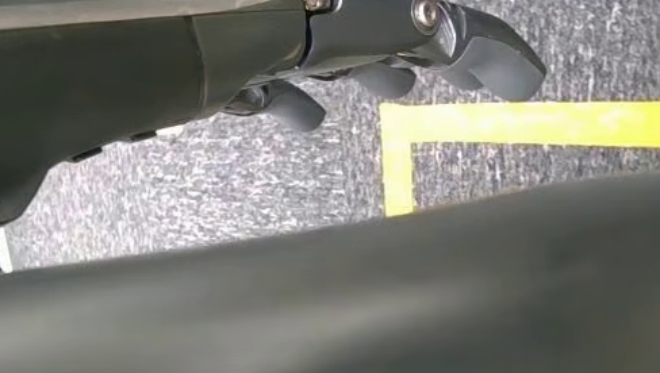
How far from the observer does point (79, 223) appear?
1177 millimetres

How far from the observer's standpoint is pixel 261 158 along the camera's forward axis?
86.4 centimetres

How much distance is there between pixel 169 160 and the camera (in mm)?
988

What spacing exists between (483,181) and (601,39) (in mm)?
185

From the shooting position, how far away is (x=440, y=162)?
0.66 meters

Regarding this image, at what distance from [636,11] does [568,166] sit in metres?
0.15

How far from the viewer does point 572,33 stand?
0.55m

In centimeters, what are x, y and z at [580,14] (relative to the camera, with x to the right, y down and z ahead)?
(23.7, -16.2, 53.9)

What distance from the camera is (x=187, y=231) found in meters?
0.99

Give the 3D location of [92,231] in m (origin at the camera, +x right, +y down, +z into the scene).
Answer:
(-0.450, 0.088, 1.153)

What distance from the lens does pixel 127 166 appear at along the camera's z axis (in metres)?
1.05

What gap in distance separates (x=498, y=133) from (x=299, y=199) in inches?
12.65

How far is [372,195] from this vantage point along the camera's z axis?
0.75 metres

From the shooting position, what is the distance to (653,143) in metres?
0.52

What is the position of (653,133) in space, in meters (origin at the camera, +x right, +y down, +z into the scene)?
(0.298, -0.050, 0.515)
